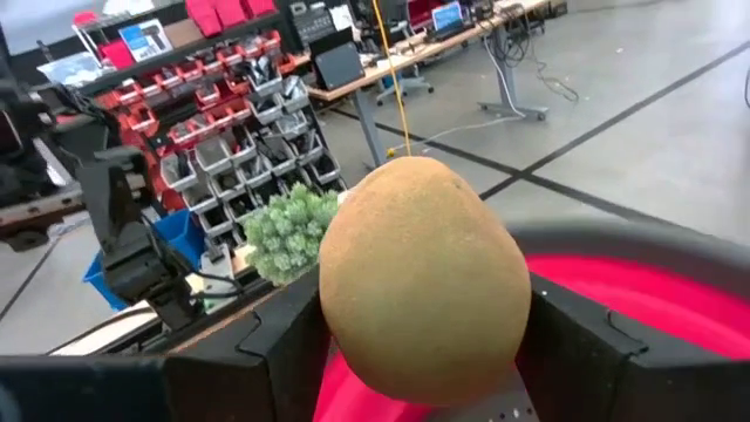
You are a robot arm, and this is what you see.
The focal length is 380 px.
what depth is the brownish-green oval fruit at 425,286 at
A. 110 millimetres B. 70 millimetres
B

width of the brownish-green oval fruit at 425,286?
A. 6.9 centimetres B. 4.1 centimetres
B

